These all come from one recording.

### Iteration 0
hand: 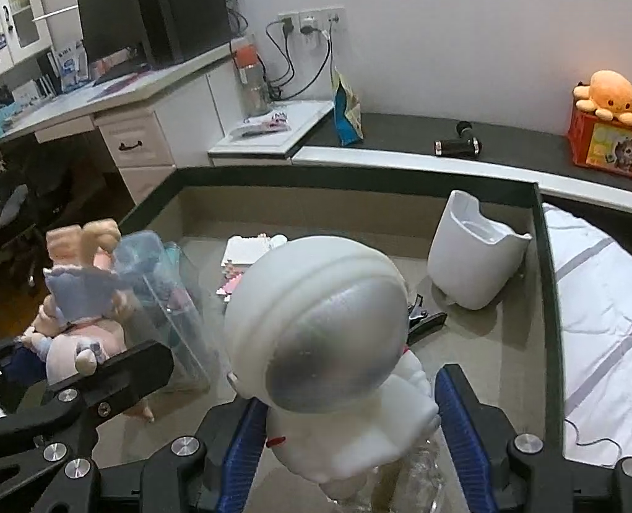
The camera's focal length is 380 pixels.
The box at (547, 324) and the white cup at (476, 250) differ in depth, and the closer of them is the box.
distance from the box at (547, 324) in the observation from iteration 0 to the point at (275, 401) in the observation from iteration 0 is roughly 130 mm

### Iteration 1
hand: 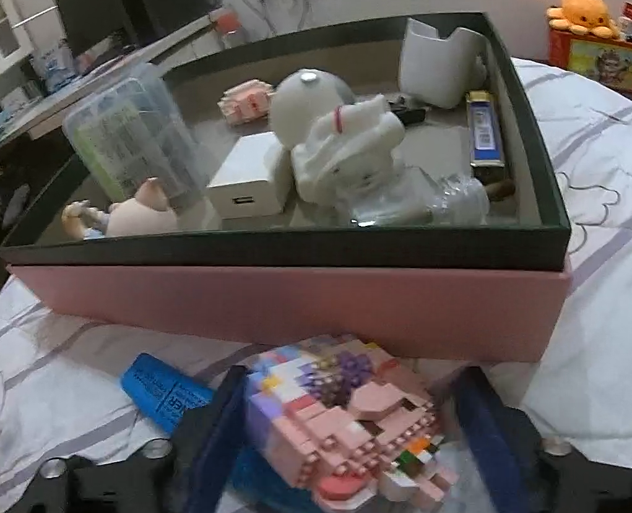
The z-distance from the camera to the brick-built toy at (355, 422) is 90 mm.
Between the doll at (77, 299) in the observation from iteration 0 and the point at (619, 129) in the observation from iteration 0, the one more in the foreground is the doll at (77, 299) in the observation from iteration 0.
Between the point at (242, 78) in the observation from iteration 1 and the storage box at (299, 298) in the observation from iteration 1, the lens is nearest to the storage box at (299, 298) in the observation from iteration 1.
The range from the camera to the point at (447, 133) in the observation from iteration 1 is 208 mm.
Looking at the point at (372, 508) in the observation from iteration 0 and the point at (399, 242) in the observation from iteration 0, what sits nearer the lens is the point at (372, 508) in the observation from iteration 0.
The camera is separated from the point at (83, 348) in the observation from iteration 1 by 175 mm.
